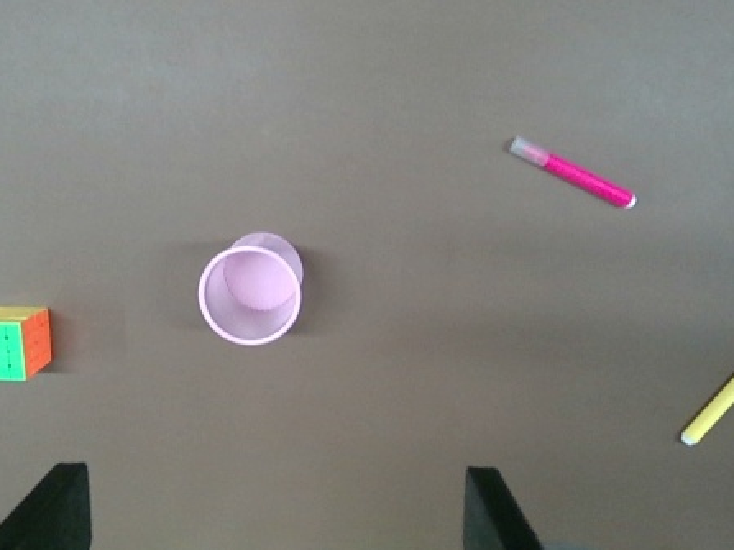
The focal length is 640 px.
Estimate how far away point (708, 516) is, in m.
0.689
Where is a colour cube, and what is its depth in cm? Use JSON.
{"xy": [5, 337], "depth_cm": 61.8}
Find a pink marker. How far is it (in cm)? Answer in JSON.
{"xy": [537, 156], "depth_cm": 61.7}
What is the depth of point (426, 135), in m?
0.623
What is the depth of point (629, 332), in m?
0.653
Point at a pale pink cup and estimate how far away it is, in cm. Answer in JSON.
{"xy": [250, 291], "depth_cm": 65.3}
